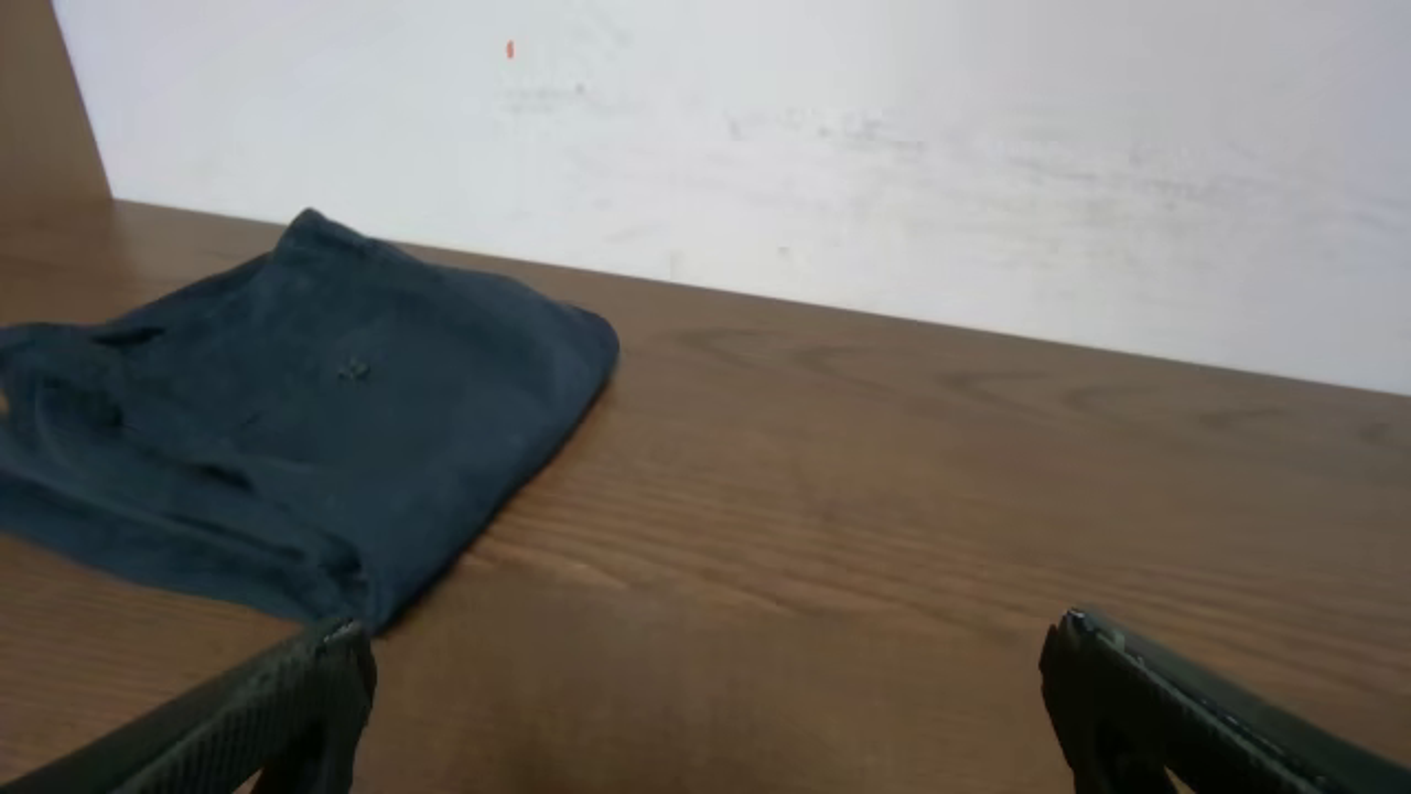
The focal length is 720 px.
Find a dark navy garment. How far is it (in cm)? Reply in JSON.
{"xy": [272, 440], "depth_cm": 32.8}
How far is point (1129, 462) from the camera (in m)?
0.47
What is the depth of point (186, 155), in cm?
58.9
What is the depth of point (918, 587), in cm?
34.2
